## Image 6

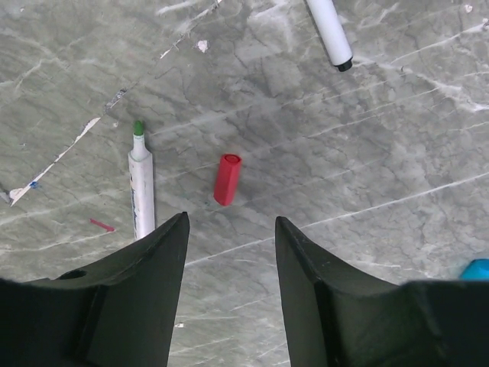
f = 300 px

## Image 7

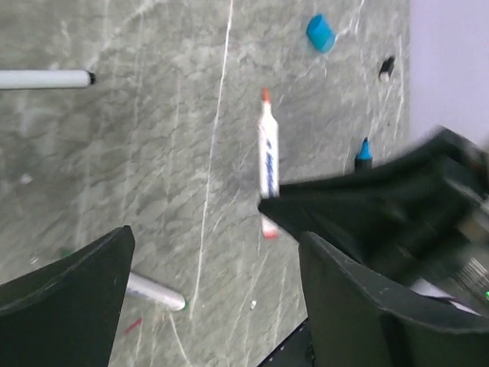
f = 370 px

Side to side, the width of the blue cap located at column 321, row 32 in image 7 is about 2.6 cm.
